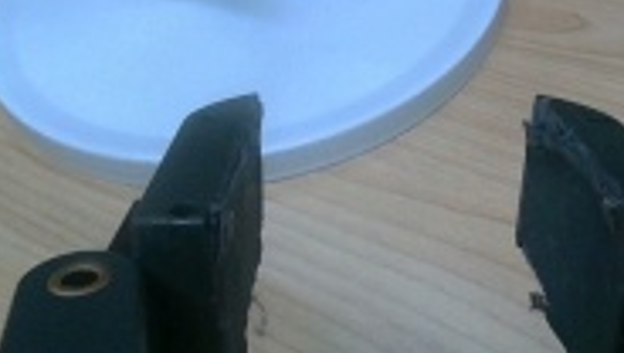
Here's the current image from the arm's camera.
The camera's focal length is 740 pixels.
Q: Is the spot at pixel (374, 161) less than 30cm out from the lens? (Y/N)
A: Y.
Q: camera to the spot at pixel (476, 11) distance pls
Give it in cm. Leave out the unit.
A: 25.9
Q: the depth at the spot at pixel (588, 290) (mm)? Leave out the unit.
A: 84
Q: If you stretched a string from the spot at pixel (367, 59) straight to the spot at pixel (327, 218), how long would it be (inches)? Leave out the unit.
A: 2.4
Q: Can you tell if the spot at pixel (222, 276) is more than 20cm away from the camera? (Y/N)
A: N.
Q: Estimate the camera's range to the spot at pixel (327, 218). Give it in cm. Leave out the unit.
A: 22.1
